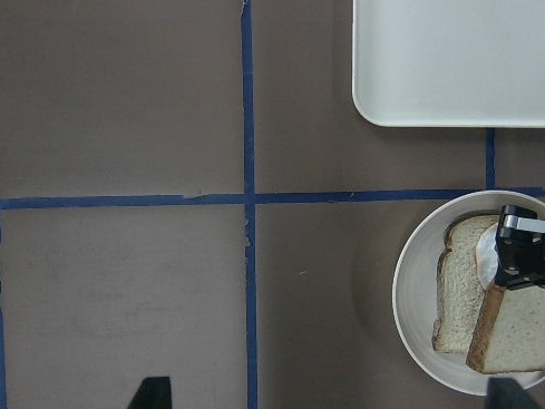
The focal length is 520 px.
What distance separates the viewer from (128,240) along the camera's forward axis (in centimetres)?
50.1

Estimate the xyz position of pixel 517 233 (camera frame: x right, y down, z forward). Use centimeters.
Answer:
(17.0, 2.0, 35.5)

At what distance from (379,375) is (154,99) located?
351mm

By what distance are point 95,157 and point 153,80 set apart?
0.092 m

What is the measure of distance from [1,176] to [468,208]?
1.472 feet

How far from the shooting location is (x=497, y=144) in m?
0.513

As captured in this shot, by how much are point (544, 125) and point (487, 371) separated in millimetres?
247

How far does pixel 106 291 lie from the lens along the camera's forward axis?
0.502m

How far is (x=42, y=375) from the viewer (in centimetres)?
50.3

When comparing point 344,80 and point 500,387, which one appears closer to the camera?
point 500,387

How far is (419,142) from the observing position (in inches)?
20.06

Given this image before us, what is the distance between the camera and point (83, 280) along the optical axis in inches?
19.72

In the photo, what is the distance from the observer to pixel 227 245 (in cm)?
50.6

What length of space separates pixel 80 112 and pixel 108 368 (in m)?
0.248

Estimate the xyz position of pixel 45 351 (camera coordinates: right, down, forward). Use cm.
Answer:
(-21.9, 14.2, 50.2)

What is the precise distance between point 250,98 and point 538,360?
378mm

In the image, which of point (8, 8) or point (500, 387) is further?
point (8, 8)

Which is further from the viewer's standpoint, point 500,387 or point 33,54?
point 33,54

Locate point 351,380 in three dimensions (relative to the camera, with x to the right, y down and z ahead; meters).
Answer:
(0.079, 0.177, 0.517)

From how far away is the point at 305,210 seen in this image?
50.8cm

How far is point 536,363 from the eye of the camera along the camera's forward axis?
0.494 metres
